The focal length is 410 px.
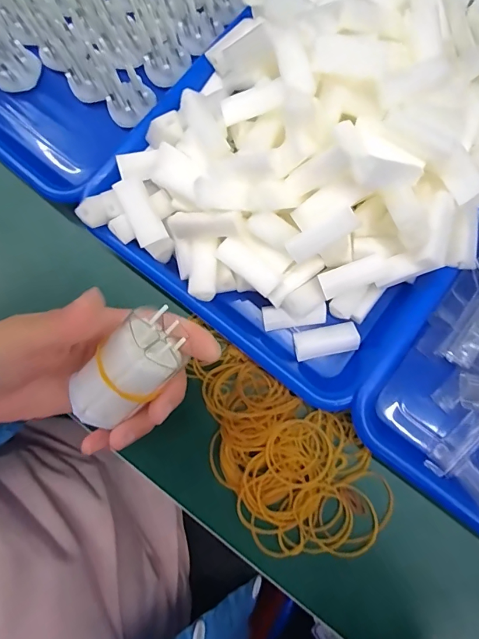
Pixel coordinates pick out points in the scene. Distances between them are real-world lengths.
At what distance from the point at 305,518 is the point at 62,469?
0.659 feet

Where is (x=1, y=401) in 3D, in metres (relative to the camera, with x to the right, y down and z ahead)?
(-0.133, 0.044, 0.247)

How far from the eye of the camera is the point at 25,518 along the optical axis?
11.19 inches

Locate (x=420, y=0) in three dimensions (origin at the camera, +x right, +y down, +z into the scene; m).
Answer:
(0.114, -0.201, 0.237)

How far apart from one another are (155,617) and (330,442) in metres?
0.199

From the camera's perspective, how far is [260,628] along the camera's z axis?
527 mm

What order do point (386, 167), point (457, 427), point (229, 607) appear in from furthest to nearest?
point (229, 607) > point (457, 427) > point (386, 167)

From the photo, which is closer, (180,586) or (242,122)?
(242,122)

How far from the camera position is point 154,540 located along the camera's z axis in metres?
0.389

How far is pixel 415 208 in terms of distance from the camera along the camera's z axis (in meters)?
0.234

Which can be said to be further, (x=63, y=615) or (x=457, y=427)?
(x=457, y=427)

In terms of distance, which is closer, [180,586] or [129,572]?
[129,572]

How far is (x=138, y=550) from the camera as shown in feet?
1.188

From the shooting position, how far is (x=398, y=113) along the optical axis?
250 mm

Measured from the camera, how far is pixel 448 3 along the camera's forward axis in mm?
259

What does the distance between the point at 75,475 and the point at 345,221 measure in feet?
0.965

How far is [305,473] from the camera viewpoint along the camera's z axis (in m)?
0.286

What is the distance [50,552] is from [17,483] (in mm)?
61

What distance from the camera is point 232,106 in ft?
0.860

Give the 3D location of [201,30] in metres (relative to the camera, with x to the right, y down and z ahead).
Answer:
(-0.031, -0.247, 0.332)

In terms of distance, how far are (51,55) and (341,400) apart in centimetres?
35.5

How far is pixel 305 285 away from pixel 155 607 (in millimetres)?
281

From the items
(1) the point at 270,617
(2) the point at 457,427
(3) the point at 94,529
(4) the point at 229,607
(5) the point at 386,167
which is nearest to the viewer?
(5) the point at 386,167
